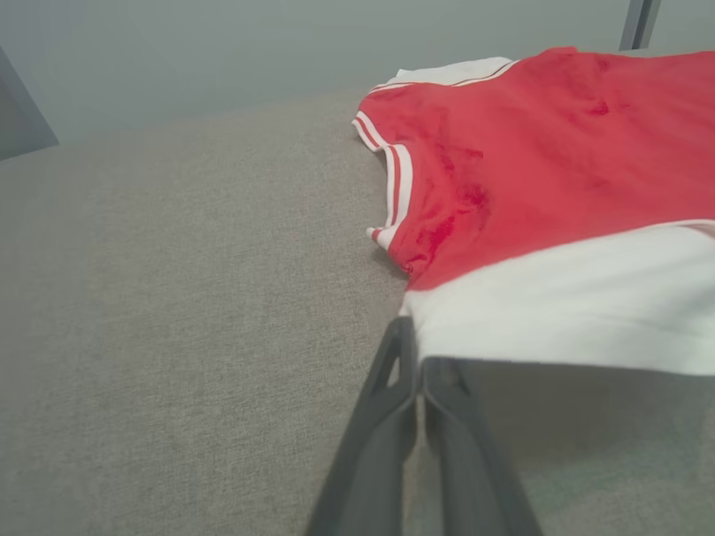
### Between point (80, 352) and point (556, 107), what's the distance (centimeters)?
33.7

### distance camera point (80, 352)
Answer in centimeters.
22.2

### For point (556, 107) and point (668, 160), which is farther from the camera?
point (556, 107)

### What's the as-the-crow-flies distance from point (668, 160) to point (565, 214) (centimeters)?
10.2

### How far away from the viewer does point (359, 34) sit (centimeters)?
69.0

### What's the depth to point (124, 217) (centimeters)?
30.1

